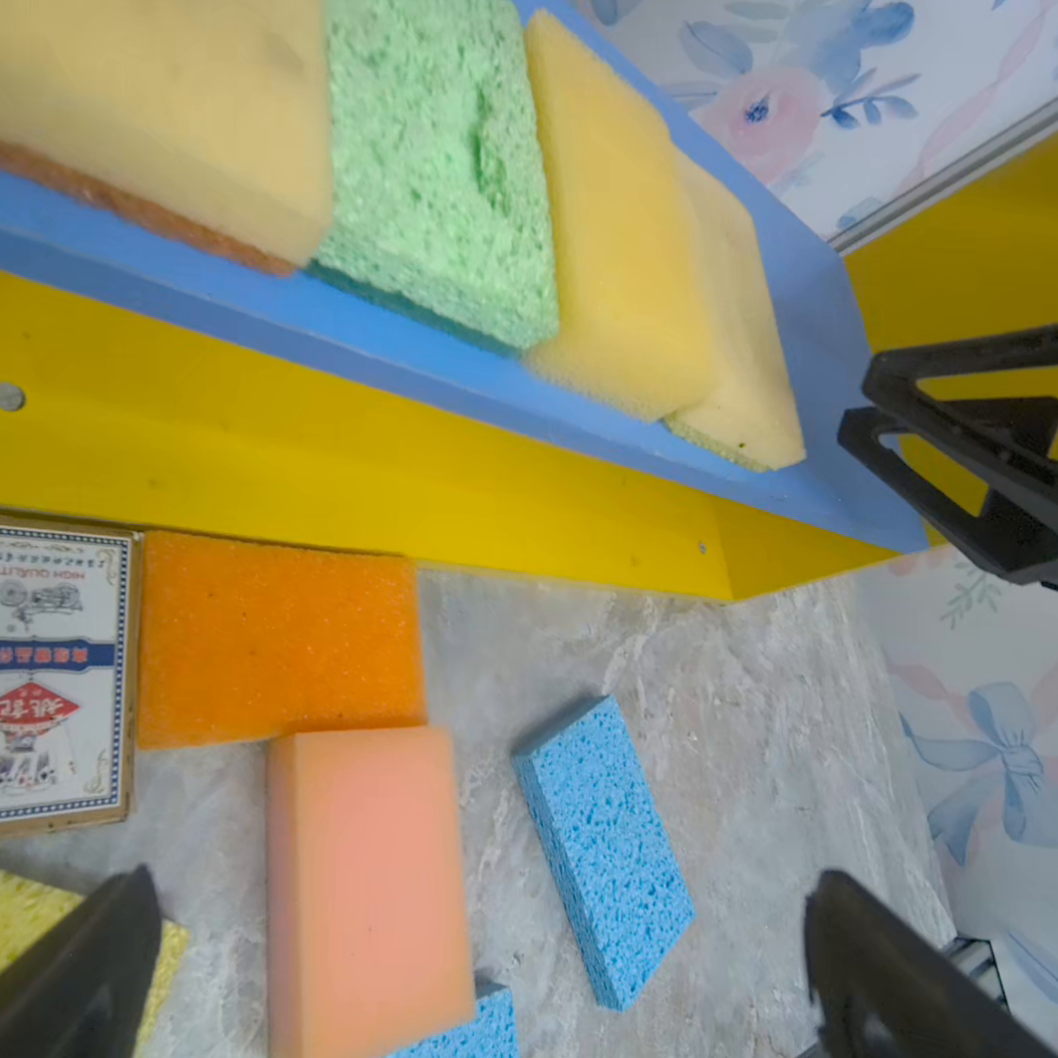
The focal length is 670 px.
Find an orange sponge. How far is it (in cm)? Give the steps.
Pixel: (277, 639)
Opposite edges: (139, 641), (420, 624)
Size in pixels = √((420 − 139)² + (641 − 624)²) = 282 px
Physical size ≈ 11.4 cm
Distance from the camera = focal length × physical size / size in pixels = 670 × 11.4 / 282 = 27.1 cm
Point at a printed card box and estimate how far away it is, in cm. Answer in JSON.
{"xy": [16, 670], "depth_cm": 20.1}
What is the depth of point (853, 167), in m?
0.754
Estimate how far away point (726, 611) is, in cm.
51.5
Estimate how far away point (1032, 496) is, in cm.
20.3
